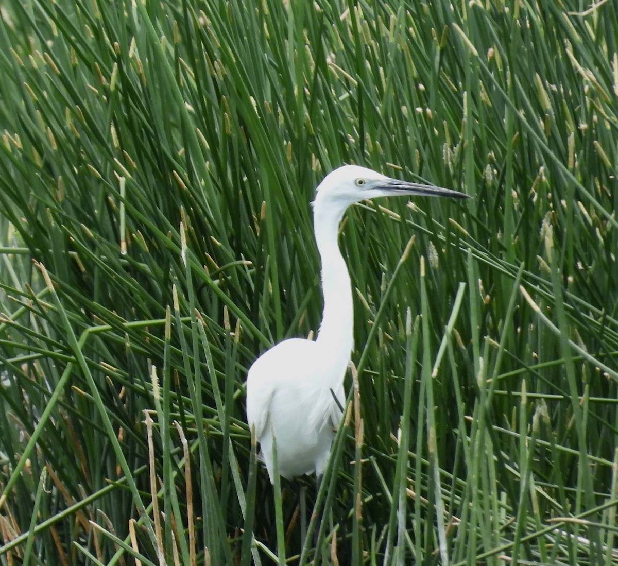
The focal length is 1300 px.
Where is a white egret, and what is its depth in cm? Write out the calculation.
Position in the image: (325, 358)
Edge pixels: (271, 481), (370, 170)
Size in the image = sqrt((370 - 271)^2 + (481 - 170)^2) = 326 px
True size ≈ 33.0 cm
Depth = focal length * true size / size in the image = 1300 * 33.0 / 326 = 131.6 cm
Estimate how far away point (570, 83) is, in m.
1.321
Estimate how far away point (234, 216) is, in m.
1.357
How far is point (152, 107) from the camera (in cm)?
135.0
